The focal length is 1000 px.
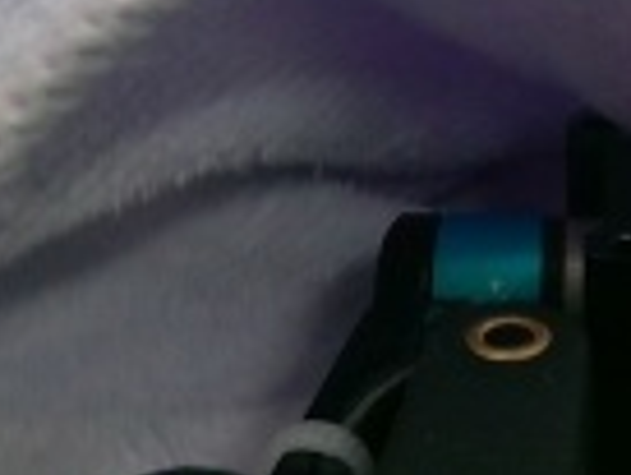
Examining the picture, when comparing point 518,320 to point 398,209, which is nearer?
point 518,320

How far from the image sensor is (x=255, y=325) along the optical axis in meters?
0.097

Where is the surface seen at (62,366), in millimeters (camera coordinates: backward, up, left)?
(-96, -11, 21)

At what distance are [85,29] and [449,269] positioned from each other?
0.107ft

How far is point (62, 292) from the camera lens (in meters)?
0.095

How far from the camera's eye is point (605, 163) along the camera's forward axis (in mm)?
86

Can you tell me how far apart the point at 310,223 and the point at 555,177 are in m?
0.024

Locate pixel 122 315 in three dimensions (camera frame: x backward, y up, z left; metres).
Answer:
(-0.096, -0.007, 0.016)

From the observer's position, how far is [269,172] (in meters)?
0.096

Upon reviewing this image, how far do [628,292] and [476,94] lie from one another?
0.027 meters

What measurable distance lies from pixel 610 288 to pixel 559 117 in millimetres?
25

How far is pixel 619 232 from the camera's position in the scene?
7.6 cm

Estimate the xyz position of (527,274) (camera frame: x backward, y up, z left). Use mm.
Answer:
(-80, -3, -17)

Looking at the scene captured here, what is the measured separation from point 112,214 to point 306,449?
1.28 inches

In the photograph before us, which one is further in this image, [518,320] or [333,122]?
[333,122]

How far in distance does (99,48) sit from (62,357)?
30mm

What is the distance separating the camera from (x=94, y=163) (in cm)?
8.7

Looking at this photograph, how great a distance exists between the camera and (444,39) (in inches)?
3.47

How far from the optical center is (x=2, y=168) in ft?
0.269

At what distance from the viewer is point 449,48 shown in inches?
3.50
